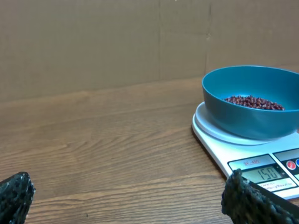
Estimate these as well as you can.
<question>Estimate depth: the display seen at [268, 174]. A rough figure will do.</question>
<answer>It's about 27 cm away.</answer>
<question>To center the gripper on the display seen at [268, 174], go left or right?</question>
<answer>right</answer>
